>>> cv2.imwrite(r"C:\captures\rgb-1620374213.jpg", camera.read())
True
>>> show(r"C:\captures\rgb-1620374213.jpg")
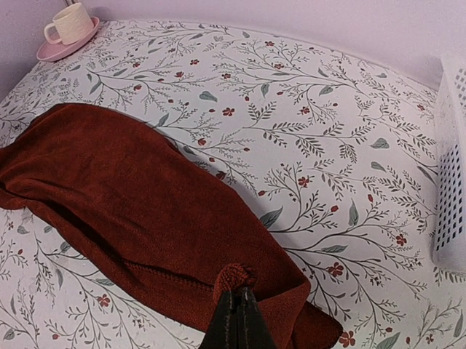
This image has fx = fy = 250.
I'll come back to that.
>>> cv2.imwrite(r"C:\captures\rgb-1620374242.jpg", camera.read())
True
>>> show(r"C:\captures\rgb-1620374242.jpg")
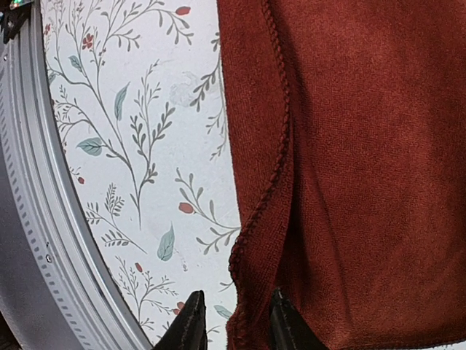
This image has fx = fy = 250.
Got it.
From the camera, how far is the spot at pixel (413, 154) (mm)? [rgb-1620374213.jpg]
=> 287
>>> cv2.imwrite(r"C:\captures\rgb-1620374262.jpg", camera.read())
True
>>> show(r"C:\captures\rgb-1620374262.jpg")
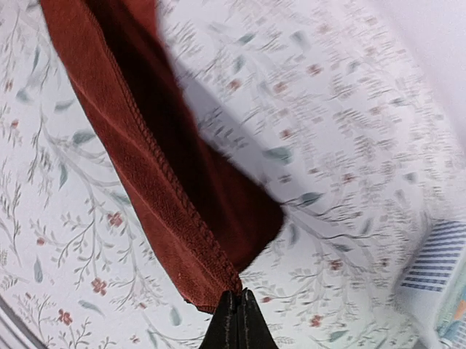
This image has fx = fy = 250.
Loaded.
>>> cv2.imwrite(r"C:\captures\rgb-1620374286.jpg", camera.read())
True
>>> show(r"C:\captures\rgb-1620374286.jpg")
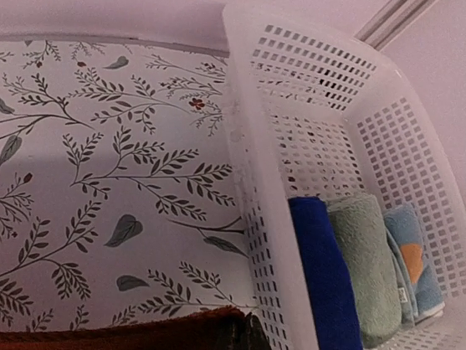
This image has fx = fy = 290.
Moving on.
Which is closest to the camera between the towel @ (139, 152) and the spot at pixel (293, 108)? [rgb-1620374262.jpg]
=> towel @ (139, 152)
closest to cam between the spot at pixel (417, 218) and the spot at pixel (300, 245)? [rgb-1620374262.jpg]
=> spot at pixel (300, 245)
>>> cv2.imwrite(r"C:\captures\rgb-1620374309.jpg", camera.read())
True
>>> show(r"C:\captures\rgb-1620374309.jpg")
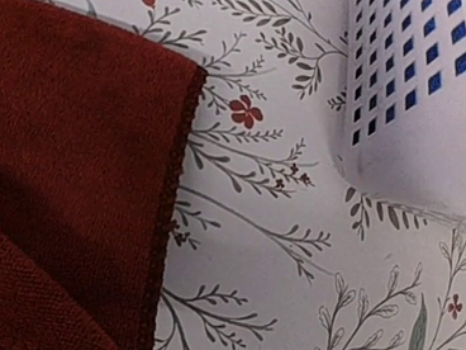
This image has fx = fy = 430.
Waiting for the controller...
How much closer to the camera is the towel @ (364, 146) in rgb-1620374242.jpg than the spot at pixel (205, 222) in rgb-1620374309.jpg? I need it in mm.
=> 42
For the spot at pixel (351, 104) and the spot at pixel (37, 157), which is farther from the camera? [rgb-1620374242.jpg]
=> spot at pixel (37, 157)
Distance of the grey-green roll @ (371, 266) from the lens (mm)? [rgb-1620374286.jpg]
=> 212
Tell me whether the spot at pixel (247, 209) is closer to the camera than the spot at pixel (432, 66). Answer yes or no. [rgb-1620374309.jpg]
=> no
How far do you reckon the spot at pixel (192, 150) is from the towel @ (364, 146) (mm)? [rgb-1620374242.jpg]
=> 100
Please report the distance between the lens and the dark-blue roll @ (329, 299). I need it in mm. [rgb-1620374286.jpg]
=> 158
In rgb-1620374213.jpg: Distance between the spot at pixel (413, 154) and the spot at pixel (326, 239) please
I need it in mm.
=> 188
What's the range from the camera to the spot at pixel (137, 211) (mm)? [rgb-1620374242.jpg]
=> 168
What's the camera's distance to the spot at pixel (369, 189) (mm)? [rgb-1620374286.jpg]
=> 329
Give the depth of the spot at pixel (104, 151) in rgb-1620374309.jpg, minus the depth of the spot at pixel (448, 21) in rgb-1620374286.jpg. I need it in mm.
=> -114
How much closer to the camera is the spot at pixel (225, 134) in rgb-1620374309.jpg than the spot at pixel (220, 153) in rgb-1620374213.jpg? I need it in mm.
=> 132
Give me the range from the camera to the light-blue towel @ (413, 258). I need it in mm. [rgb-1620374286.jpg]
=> 235
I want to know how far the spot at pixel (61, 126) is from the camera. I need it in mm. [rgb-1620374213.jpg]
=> 338
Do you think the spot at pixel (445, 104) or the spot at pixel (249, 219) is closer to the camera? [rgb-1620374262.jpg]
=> spot at pixel (249, 219)
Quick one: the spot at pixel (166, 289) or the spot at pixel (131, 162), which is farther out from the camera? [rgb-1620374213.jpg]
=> spot at pixel (131, 162)
